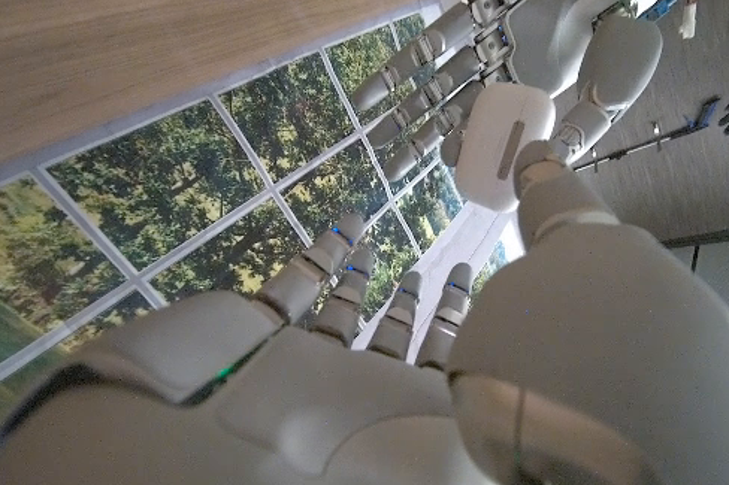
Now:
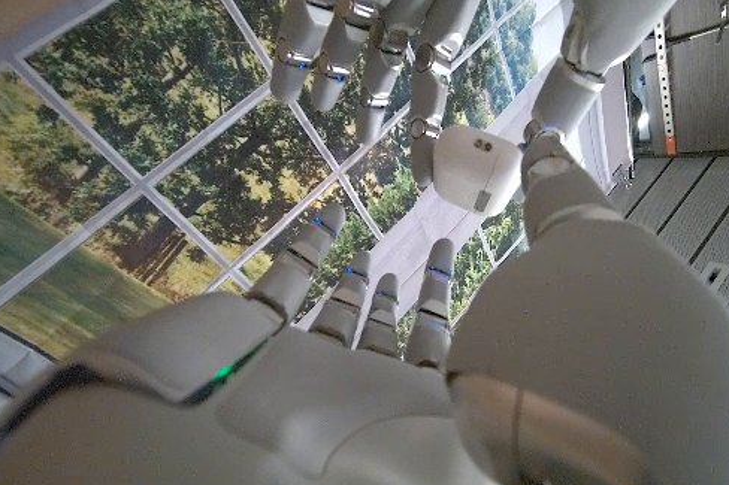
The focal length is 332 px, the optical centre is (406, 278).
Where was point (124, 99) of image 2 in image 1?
[134, 202]
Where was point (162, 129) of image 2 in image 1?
[165, 228]
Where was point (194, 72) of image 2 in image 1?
[202, 182]
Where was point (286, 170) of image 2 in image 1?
[277, 265]
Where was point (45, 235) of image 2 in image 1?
[20, 333]
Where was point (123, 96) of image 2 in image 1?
[133, 200]
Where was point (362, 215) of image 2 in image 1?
hidden
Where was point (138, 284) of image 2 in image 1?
hidden
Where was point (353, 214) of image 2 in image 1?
hidden
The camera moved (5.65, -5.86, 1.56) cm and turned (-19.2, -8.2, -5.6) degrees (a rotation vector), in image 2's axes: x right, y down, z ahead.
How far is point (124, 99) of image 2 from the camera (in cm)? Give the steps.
Same point in image 1: (134, 202)
Lens distortion: small, but non-square pixels can throw off triangulation
Depth by eye ≈ 35.2 cm
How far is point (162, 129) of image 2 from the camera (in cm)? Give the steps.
Same point in image 1: (165, 228)
Lens distortion: small, but non-square pixels can throw off triangulation
Depth by eye ≈ 37.5 cm
